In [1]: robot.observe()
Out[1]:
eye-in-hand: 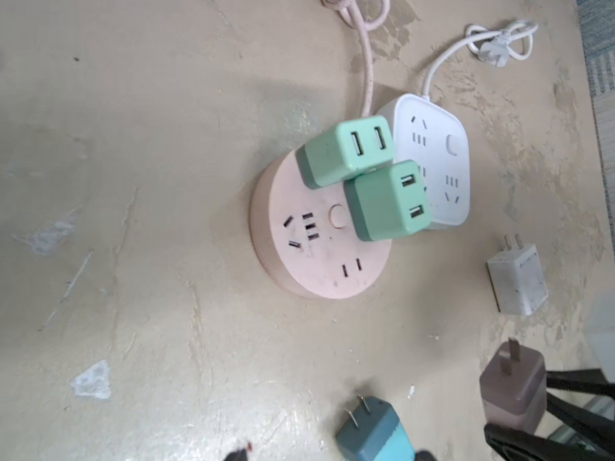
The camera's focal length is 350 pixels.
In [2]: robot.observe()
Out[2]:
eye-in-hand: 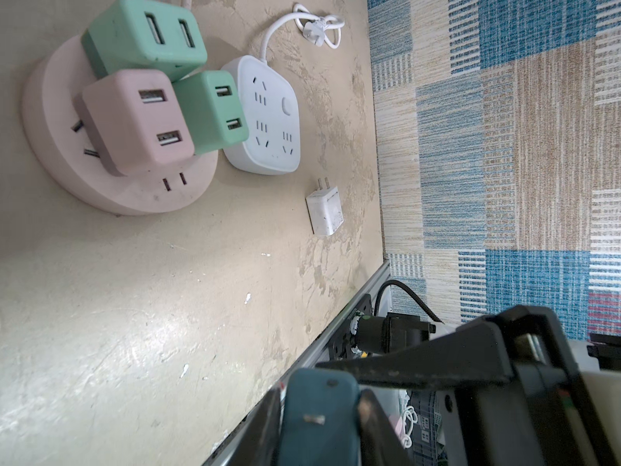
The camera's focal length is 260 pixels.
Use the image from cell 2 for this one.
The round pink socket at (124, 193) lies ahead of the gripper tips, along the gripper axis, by 8.2 cm.
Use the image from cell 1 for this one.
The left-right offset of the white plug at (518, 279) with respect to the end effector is 19.1 cm right.
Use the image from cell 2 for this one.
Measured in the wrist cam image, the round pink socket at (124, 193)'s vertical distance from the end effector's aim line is 3.6 cm up.
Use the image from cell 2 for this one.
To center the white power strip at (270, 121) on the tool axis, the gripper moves 4.8 cm left and 5.7 cm up.
